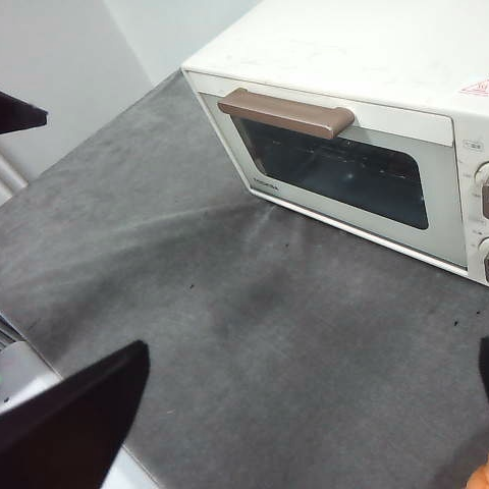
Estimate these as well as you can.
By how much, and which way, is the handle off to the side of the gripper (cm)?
right 0.3
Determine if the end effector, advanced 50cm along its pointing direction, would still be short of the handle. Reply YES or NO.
NO.
